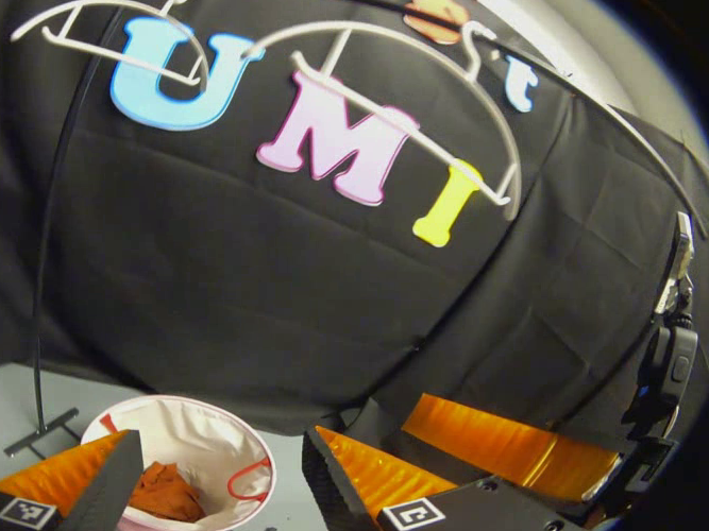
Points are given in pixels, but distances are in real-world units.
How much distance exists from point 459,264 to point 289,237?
1.877ft

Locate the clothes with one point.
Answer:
(166, 495)

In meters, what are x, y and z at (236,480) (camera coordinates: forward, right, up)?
(0.599, -0.215, -0.560)

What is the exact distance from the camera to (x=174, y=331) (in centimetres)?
94.6

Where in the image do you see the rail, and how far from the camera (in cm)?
(49, 201), 39.0 cm

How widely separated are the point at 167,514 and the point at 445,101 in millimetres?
1473

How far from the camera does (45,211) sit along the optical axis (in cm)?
39.5

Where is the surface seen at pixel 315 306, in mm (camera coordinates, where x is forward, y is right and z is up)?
(1027, -117, -141)

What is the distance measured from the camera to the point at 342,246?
0.939 meters

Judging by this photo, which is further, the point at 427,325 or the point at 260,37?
the point at 427,325

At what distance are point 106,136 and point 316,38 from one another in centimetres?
56.7

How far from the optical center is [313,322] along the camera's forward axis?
1.061m

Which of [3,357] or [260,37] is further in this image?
[3,357]

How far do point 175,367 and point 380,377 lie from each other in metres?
0.807

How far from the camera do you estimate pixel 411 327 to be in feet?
3.964

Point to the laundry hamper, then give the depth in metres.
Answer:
[240, 443], 0.692 metres

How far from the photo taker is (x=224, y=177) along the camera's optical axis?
73.2cm

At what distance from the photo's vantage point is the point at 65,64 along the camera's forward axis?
43.1cm

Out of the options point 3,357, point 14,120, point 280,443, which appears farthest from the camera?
point 280,443

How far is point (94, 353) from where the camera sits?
93.6cm
